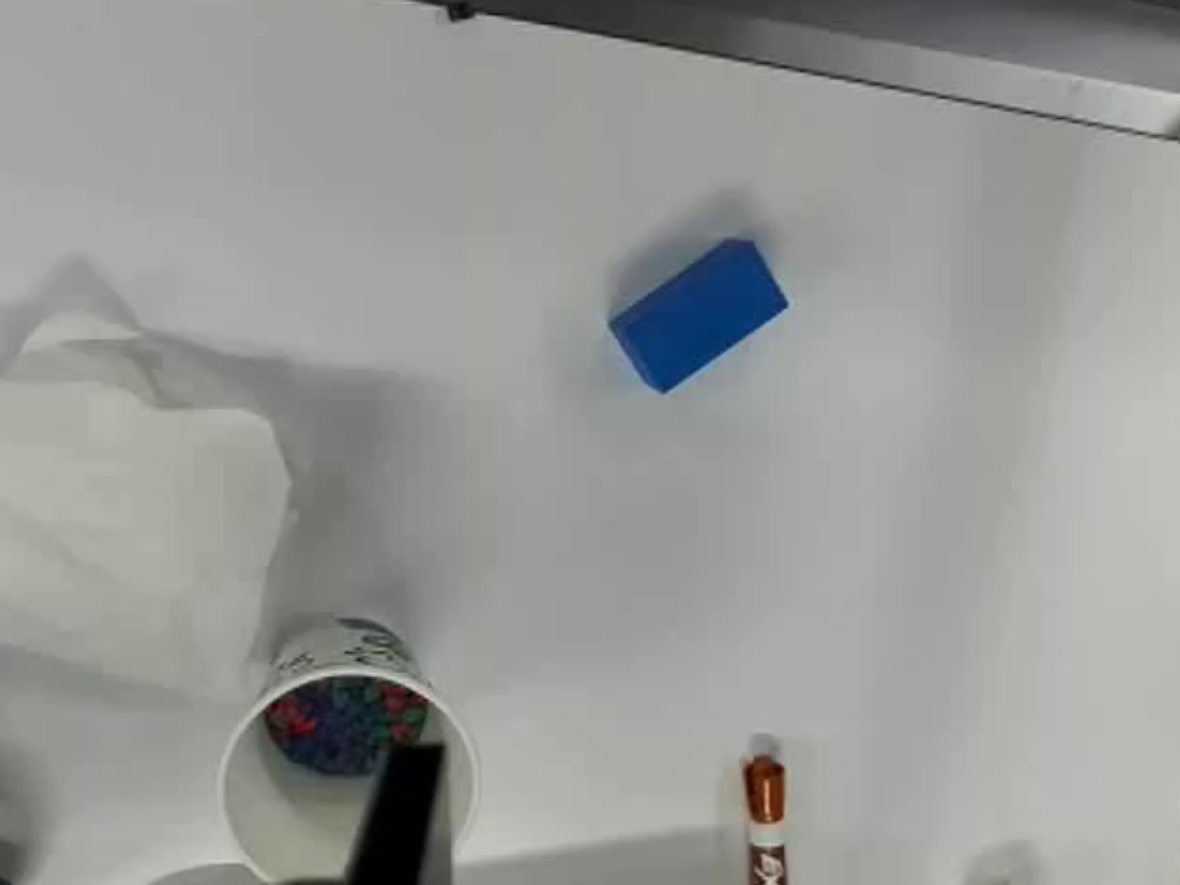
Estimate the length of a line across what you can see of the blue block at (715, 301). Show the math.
Physical size ≈ 6.3 cm
Endpoints: (632, 360), (765, 267)
Size in the image = √((765 − 632)² + (360 − 267)²) = 162 px
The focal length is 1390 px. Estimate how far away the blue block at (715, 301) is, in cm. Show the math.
Depth = focal length × physical size ÷ size in the image = 1390 × 6.3 ÷ 162 = 54.1 cm
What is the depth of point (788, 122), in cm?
54.8
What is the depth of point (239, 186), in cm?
52.2
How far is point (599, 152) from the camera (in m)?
0.539
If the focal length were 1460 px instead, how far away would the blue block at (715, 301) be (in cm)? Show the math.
Depth = focal length × physical size ÷ size in the image = 1460 × 6.3 ÷ 162 = 56.8 cm
